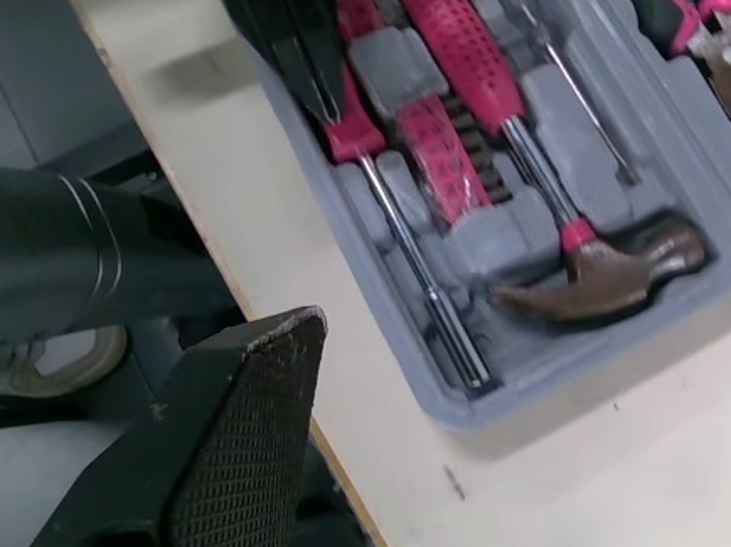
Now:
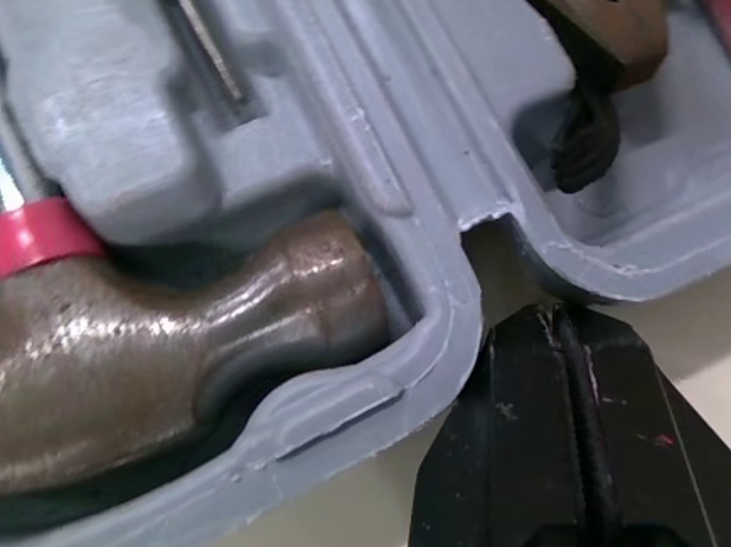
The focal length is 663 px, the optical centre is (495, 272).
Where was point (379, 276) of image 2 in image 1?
[701, 242]
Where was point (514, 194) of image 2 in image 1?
out of view
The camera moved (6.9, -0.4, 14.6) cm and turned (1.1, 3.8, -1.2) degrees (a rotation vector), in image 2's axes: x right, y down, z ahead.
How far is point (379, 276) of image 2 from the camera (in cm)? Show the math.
Same point in image 1: (701, 242)
Lens distortion: small
Corrected for the turn = (701, 242) rotated by (-1.1, -3.8, 1.2) degrees = (654, 259)
Shift in x = 654 - 379 = 275 px
Pixels from centre = 654 - 495 = 159 px
Depth = (focal length · move right - pixels from centre · move ahead) / shift = (663 · 6.9 - 159 · 14.6) / 275 = (4574.7 - 2321.4) / 275 = 2253.3 / 275 = 8.2 cm
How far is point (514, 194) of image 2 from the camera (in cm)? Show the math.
Same point in image 1: out of view, so can't triangulate
Depth by eye ≈ 8.5 cm
